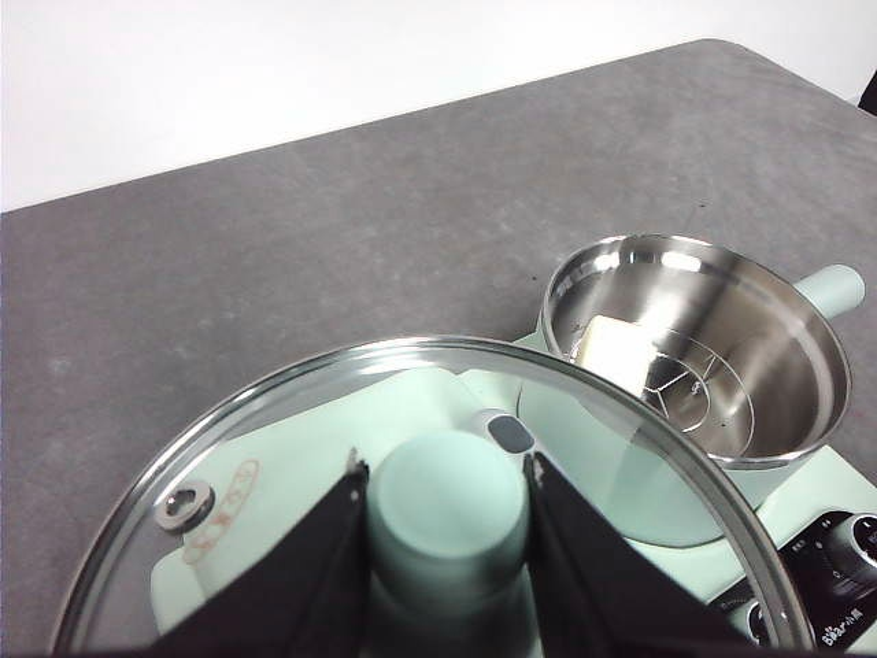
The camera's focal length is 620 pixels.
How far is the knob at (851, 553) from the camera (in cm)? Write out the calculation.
Real size ≈ 3.8 cm
Edge pixels: (851, 517), (851, 591)
Size in pixels = 591 - 517 = 74 px
Depth = focal length · real size / size in pixels = 620 · 3.8 / 74 = 31.8 cm
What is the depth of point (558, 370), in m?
0.208
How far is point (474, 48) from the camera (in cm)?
71.1
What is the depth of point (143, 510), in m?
0.176
